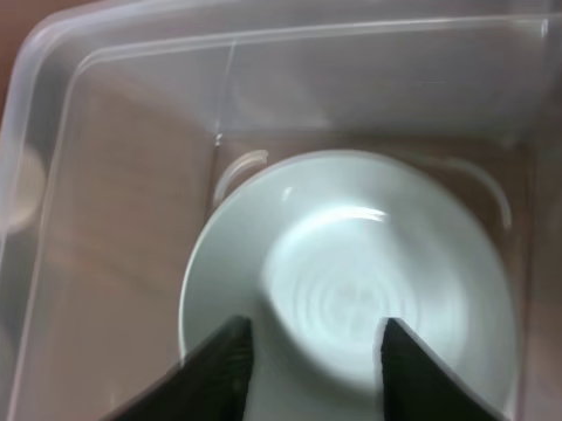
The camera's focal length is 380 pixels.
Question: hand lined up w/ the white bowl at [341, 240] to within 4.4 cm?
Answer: yes

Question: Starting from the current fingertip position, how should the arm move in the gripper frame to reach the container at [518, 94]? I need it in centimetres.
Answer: right 8.5, then up 4.9, then forward 9.2

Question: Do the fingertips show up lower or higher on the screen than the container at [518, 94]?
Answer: lower

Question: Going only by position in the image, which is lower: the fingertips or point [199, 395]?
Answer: point [199, 395]

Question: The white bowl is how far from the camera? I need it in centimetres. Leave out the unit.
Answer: 18.1

